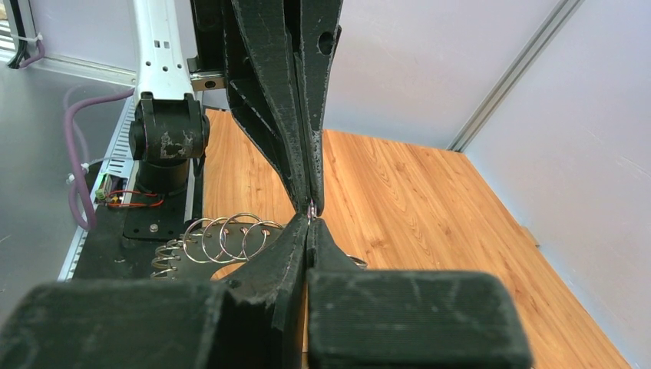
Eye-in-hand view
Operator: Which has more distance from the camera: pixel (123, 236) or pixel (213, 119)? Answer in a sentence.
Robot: Out of pixel (213, 119) and pixel (123, 236), the one further from the camera is pixel (213, 119).
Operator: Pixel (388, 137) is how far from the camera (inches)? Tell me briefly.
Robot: By my estimate, pixel (388, 137) is 35.6 in from the camera.
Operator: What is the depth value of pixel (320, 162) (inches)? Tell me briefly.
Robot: By my estimate, pixel (320, 162) is 6.1 in from the camera.
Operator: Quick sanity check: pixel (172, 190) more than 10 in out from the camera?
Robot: yes
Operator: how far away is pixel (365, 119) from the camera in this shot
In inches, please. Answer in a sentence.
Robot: Seen from the camera, pixel (365, 119) lies at a depth of 33.4 in.
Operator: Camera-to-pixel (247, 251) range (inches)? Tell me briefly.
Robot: Measured from the camera, pixel (247, 251) is 17.8 in away.
